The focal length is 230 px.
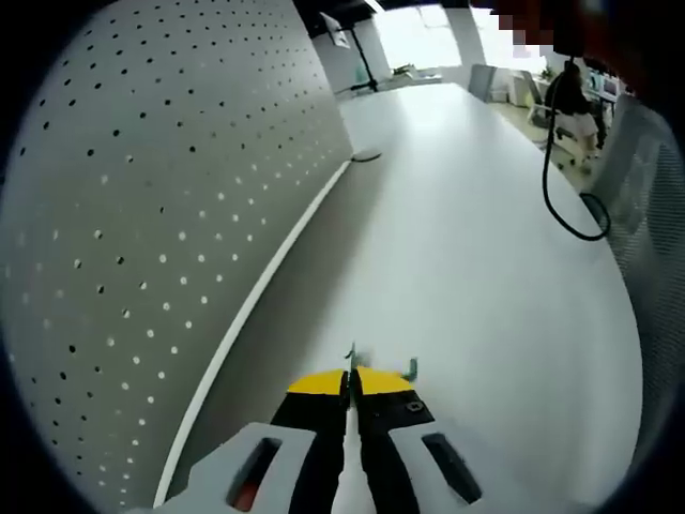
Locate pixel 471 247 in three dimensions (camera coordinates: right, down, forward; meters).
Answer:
(0.108, -0.013, 0.176)

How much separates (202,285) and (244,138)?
14.5 centimetres

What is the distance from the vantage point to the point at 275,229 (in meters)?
0.241

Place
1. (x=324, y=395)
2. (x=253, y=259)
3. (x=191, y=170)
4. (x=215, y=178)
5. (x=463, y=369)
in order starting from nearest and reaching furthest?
(x=324, y=395) < (x=463, y=369) < (x=191, y=170) < (x=215, y=178) < (x=253, y=259)

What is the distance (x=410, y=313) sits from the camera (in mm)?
157

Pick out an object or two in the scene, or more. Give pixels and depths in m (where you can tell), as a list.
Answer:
- small green wire hook [411,368]
- black cable [565,223]
- grey mesh chair [642,214]
- tall white pegboard [161,214]: 0.124 m
- white table [471,278]: 0.157 m

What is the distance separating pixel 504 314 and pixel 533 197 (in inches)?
6.51

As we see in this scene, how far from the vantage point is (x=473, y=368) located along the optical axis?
11.3cm

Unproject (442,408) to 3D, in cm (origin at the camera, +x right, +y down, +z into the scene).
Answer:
(5.6, 8.5, 10.4)

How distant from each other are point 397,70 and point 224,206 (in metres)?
3.884

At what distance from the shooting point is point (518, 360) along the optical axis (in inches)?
4.06

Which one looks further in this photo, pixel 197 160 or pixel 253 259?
pixel 253 259

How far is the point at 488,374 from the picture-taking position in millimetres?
107

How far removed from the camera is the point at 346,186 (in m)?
0.324

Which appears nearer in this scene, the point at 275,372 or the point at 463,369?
the point at 463,369

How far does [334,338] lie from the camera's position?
0.162 m

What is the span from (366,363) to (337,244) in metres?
0.130

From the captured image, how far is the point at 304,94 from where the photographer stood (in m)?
0.256
